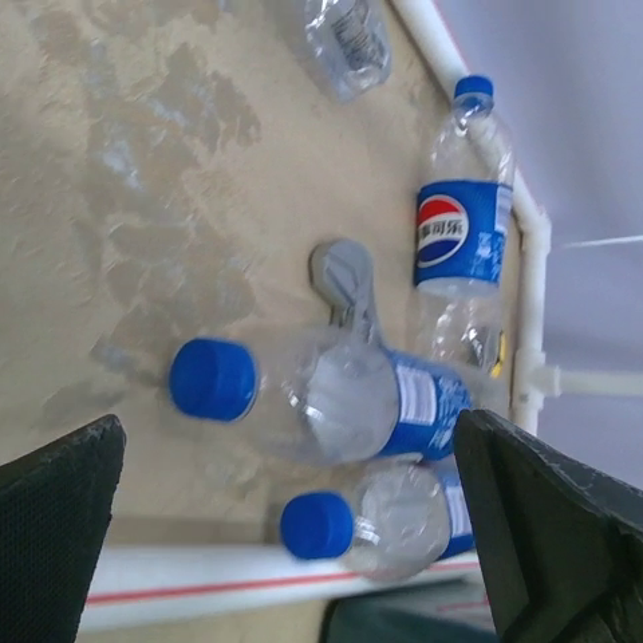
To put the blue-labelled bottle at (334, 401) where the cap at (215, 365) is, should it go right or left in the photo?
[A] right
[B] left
B

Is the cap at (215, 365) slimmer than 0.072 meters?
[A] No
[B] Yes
B

